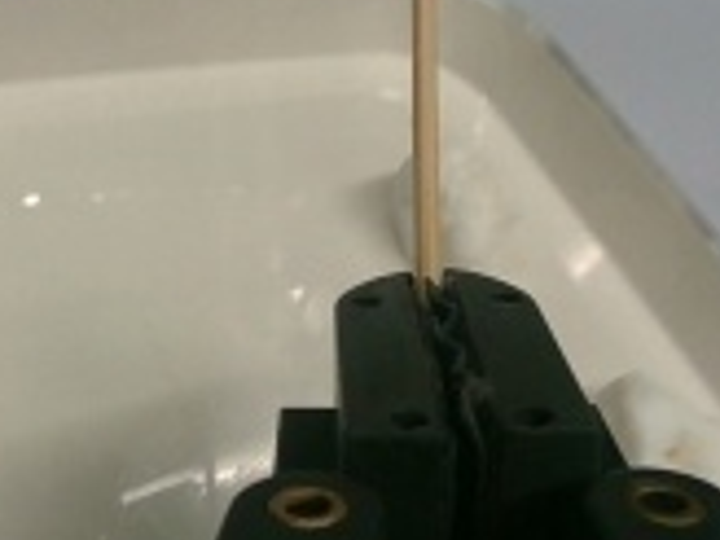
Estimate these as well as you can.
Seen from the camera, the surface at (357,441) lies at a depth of 8 cm.
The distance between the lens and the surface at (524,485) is 8 cm.
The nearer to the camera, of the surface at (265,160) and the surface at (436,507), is the surface at (436,507).
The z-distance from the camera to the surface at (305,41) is 21 cm.
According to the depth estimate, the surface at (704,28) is 28 cm from the camera.
